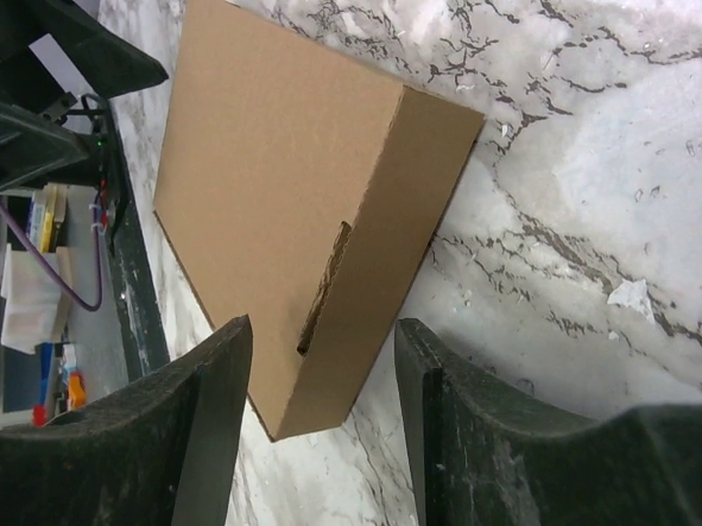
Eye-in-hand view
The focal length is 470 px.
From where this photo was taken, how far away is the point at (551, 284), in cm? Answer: 12.2 centimeters
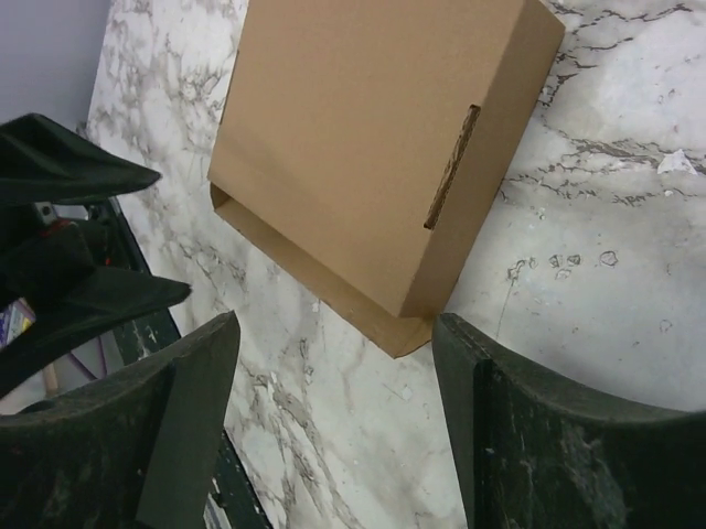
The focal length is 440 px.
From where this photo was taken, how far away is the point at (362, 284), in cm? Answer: 20.0 centimeters
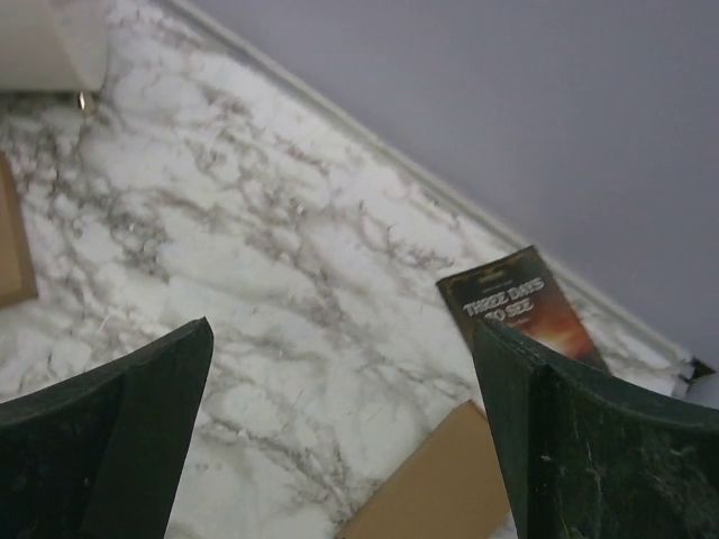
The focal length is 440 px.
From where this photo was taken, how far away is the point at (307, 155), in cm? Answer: 62.3 centimeters
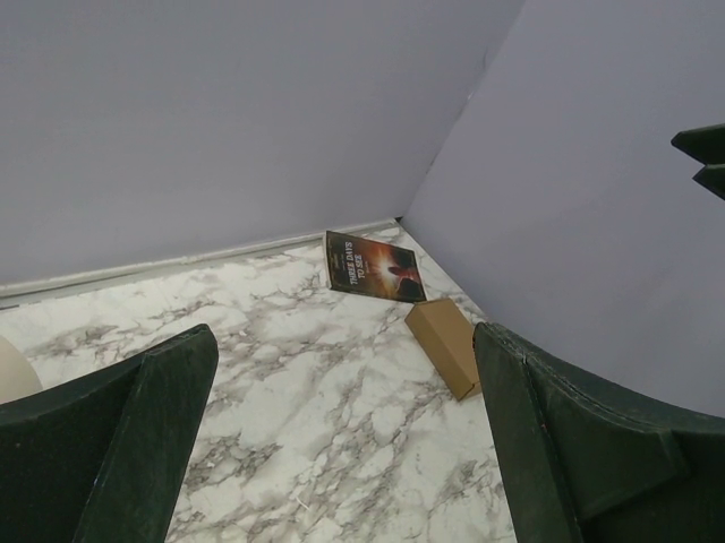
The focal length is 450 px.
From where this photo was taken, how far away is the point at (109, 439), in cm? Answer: 8.6 centimeters
